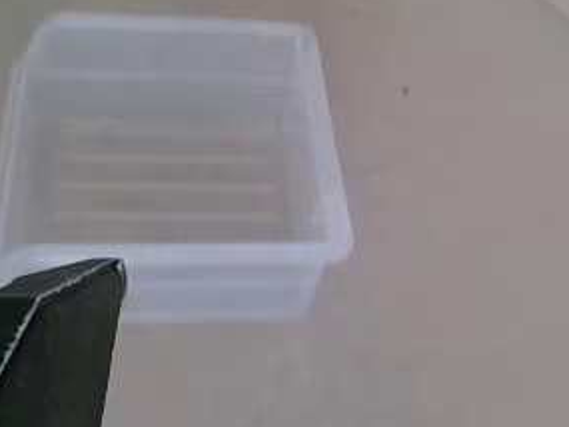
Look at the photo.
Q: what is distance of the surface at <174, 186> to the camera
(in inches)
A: 11.2 in
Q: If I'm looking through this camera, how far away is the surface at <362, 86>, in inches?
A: 13.2 in
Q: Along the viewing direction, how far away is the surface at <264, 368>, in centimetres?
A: 24.6 cm
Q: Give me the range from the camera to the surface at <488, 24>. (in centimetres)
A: 37.8 cm
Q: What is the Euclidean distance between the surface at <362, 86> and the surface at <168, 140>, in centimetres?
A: 9.0 cm
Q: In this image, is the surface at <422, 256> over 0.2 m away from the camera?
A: Yes
